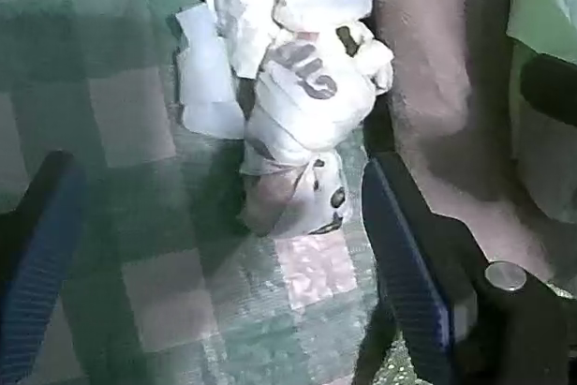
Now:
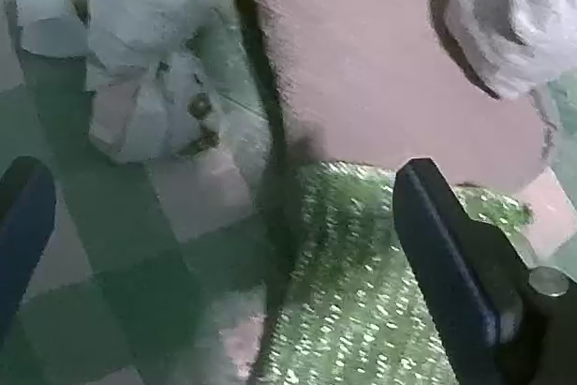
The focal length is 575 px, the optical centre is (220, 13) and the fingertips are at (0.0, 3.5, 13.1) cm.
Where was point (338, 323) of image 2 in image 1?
[422, 384]
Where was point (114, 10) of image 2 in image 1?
[293, 112]
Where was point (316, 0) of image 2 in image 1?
[449, 122]
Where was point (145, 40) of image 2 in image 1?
[318, 142]
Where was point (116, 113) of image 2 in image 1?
[276, 199]
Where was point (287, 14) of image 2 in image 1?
[423, 129]
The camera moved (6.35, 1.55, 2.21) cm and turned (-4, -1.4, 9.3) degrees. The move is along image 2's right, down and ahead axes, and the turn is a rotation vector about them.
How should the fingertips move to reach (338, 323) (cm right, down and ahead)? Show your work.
Match in image 1: (422, 384)
Lens distortion: too large to triangulate
Depth ≈ 15.7 cm
Right of the camera ≈ 3.7 cm
Down from the camera ≈ 9.6 cm
Offset = (right, down, depth) − fingertips = (3.7, 9.6, 15.7) − (0.0, 3.5, 13.1) = (3.7, 6.1, 2.6) cm
Would closing now pinch that exact spot? no
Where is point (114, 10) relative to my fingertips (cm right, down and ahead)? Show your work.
Match in image 1: (293, 112)
Lens distortion: small
Without the rotation = (293, 112) rotated by (4, 1.4, -9.3) degrees = (318, 57)
Shift in x = 318 − 114 = 204 px
Pixels from centre = 318 − 220 = 98 px
Depth = (focal length × move right − pixels from centre × move ahead) / shift = (575 × 6.35 − 98 × 2.21) / 204 = (3651.25 − 216.58) / 204 = 3434.67 / 204 = 16.8 cm
Right of the camera = (x − centre x) × depth / focal length = (114 − 220) × 16.8 / 575 = -3.1 cm
Down from the camera = (y − centre y) × depth / focal length = (10 − 13) × 16.8 / 575 = -0.1 cm
Offset = (right, down, depth) − fingertips = (-3.1, -0.1, 16.8) − (0.0, 3.5, 13.1) = (-3.1, -3.6, 3.7) cm
Would closing now pinch that exact spot? no
